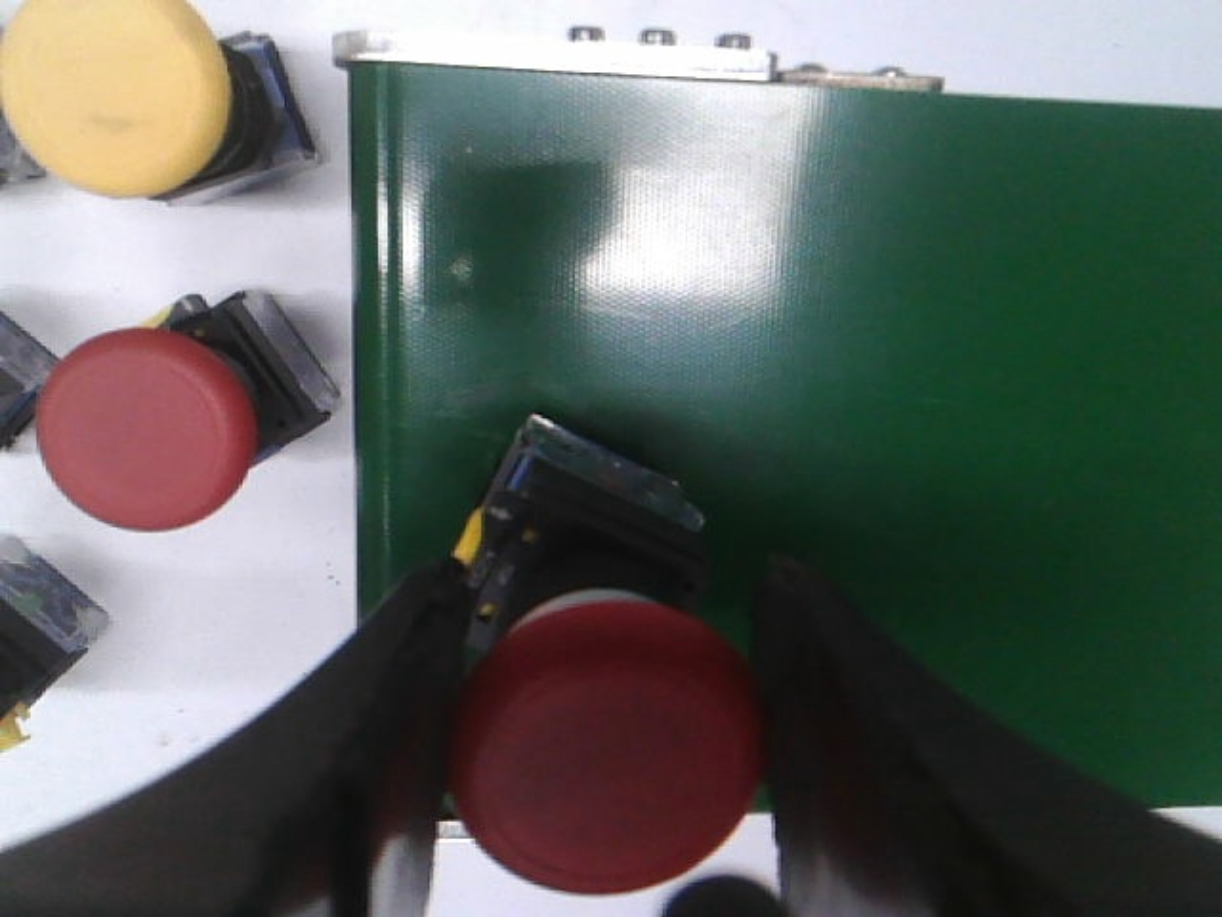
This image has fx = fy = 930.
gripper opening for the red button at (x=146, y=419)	3.7 cm.
